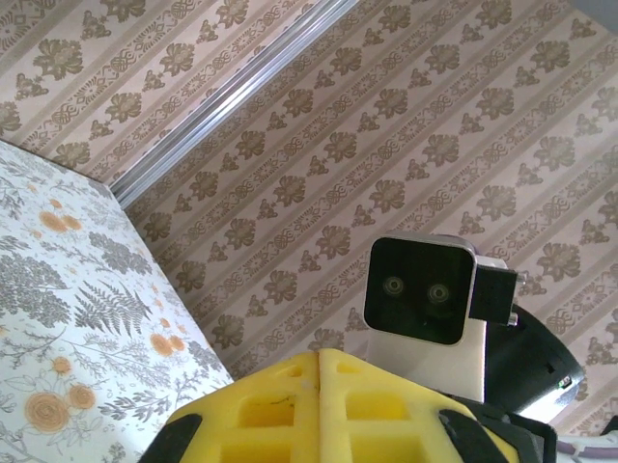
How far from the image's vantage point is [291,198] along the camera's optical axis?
2.501 feet

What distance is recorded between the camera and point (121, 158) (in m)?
0.789

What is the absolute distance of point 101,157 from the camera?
75.3 cm

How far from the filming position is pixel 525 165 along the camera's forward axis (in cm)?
67.7

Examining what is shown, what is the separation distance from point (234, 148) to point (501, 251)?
56.9cm

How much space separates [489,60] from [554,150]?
0.218m

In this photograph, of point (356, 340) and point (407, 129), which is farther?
point (407, 129)

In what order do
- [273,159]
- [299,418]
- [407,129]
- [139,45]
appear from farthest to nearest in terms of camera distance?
1. [273,159]
2. [407,129]
3. [139,45]
4. [299,418]

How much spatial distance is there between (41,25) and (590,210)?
899 millimetres

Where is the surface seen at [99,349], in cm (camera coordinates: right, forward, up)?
(-25.1, 44.0, -13.9)

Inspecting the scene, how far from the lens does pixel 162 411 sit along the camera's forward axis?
45.4cm

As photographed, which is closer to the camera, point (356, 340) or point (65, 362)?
point (65, 362)

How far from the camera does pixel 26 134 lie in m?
0.618

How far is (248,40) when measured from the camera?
76.7cm

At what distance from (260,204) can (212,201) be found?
0.108 m

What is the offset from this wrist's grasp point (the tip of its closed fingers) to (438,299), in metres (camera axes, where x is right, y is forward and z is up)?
(0.049, 0.058, 0.007)

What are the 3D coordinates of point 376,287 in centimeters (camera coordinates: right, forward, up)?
(2.7, 15.9, -2.3)

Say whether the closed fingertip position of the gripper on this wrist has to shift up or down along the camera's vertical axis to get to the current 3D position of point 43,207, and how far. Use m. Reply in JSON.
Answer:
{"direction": "up", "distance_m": 0.070}

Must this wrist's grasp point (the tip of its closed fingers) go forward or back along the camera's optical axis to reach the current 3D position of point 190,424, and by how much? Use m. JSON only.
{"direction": "back", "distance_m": 0.033}

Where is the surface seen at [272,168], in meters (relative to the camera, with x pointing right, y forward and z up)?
(-0.082, 0.785, 0.133)

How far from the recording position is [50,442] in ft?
1.042

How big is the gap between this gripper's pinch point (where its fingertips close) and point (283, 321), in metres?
0.637

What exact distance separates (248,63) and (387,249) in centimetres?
77.7

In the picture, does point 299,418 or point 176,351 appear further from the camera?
point 176,351

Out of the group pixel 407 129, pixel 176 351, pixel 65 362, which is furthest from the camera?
pixel 407 129

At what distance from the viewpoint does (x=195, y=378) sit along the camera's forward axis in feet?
1.845

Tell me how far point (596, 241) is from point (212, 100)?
783 mm
